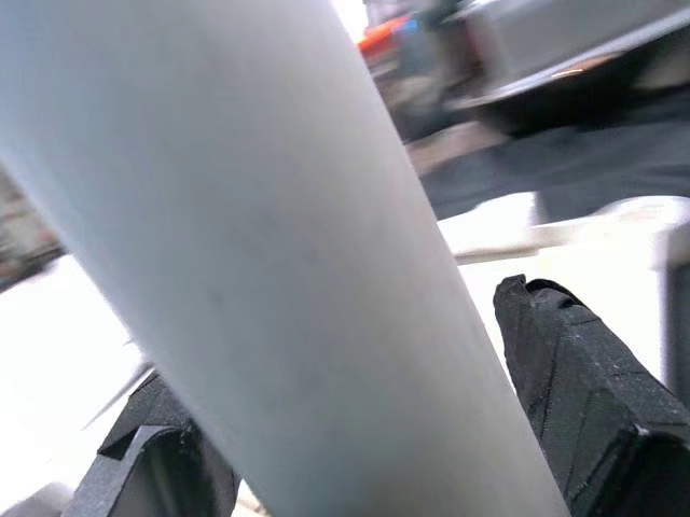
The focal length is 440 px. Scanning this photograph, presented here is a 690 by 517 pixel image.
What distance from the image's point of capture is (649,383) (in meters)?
0.061

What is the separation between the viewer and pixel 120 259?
0.050m

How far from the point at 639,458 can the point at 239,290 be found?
0.055 metres

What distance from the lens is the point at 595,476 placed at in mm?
61

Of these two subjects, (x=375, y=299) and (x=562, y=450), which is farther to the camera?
(x=562, y=450)

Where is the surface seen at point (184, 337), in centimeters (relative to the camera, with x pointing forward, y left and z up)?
(5.2, 1.9, -1.0)

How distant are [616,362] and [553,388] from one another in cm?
1.3

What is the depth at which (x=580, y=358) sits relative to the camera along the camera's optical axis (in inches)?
2.61

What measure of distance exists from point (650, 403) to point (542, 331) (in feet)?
0.066

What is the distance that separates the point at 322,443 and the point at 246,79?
42 millimetres

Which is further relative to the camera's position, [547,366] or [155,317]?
[547,366]

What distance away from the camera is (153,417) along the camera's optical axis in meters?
0.064

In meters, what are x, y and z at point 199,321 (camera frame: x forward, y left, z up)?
(0.050, 0.017, -0.008)

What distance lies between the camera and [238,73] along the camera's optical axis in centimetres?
4.3

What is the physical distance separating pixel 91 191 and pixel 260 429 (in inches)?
1.33

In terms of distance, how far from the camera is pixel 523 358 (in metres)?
0.086

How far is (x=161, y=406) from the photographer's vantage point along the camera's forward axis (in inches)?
2.60

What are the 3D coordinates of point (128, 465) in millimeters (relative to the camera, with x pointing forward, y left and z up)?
(57, 29, -28)

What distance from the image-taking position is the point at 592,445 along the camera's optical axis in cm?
6.3

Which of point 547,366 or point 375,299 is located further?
point 547,366
